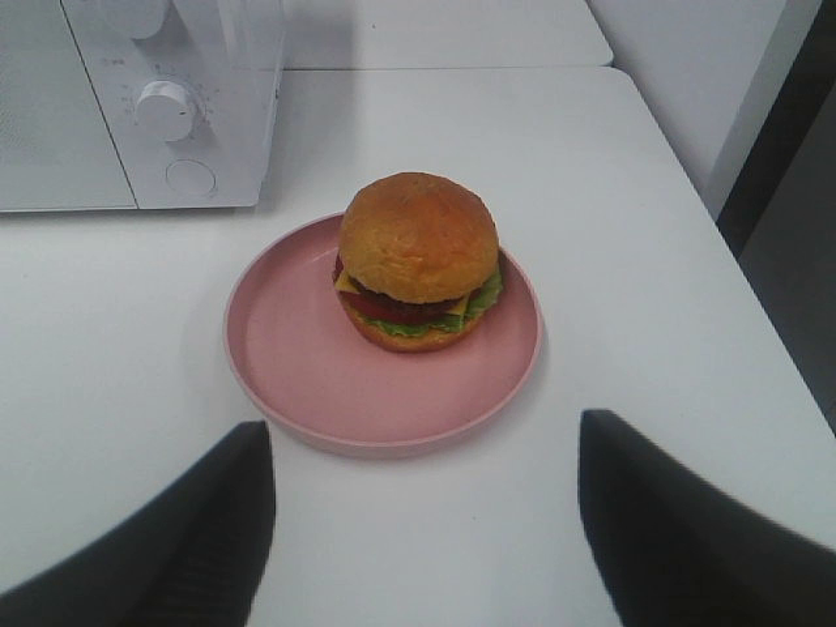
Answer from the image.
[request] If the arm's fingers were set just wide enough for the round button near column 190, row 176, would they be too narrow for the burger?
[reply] yes
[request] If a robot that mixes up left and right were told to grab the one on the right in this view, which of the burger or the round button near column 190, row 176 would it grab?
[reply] the round button
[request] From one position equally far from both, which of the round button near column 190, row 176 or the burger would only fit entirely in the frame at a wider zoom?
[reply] the burger
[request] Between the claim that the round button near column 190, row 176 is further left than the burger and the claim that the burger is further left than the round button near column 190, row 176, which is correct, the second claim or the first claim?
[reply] the first claim
